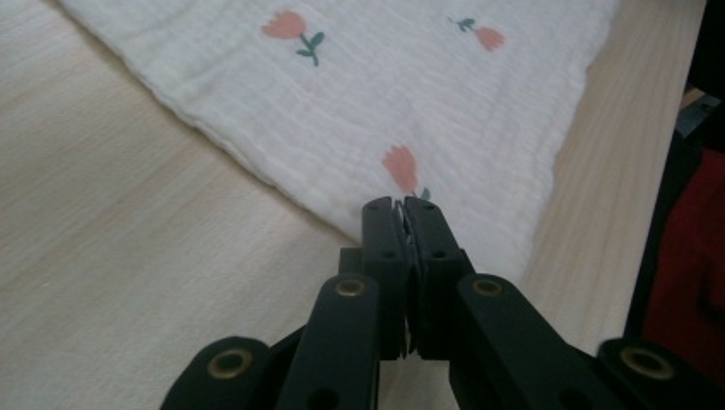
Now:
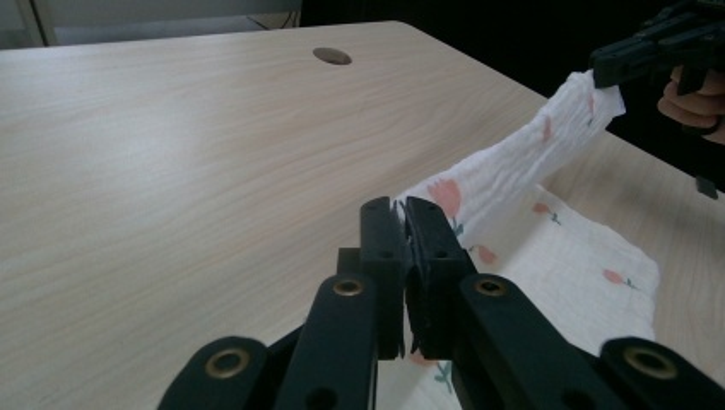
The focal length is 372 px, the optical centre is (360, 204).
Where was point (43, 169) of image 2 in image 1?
out of view
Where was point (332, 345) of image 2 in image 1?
on the gripper
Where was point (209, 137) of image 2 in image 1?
out of view
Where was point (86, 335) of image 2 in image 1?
out of view
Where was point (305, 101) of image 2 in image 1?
out of view
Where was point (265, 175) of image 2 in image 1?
out of view
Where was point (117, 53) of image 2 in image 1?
out of view
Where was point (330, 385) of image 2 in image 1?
on the gripper
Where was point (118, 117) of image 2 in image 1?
out of view
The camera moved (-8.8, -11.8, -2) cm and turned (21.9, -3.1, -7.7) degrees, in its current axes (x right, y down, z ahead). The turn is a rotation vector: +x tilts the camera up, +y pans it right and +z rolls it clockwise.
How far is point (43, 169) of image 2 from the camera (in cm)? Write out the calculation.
Same point in image 1: out of view, so can't triangulate
Estimated depth ≈ 22.4 cm
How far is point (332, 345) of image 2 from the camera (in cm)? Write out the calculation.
Same point in image 1: it moves with the camera, so can't triangulate
Estimated depth ≈ 5.5 cm
